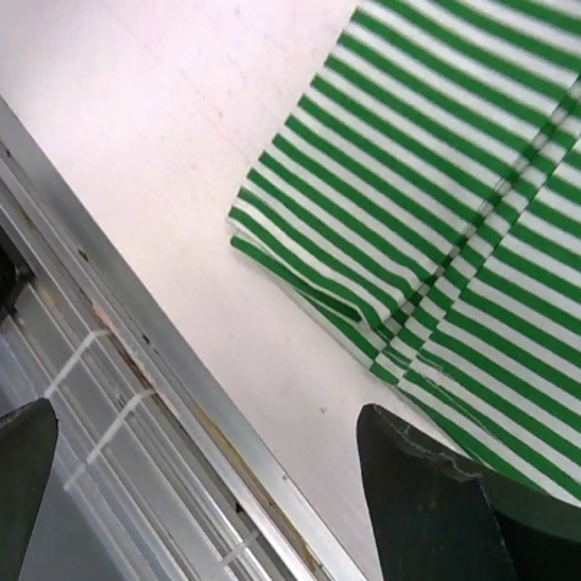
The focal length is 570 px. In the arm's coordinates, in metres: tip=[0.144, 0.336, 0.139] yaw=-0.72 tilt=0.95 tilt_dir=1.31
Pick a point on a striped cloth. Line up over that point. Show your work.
Striped cloth: at (467, 195)
Going straight down, the gripper lands at: (360, 378)
Error right in the image ≈ 0.045 m
Error up in the image ≈ 0.075 m
Image right, in the arm's axes = (cos(yaw), sin(yaw)) = (cos(-0.72), sin(-0.72)) = (0.752, -0.659)
Image up, in the arm's axes = (-sin(yaw), cos(yaw)) = (0.659, 0.752)
Move = error right × image right + error up × image up = 0.045 × (0.752, -0.659) + 0.075 × (0.659, 0.752) = (0.083, 0.027) m
Goal = tip + move = (0.144, 0.336) + (0.083, 0.027) = (0.227, 0.363) m
Distance to move = √(0.083² + 0.027²) = 0.087 m
Lined up before moving (within 0.02 m)? 0.087 ≥ 0.02, so no
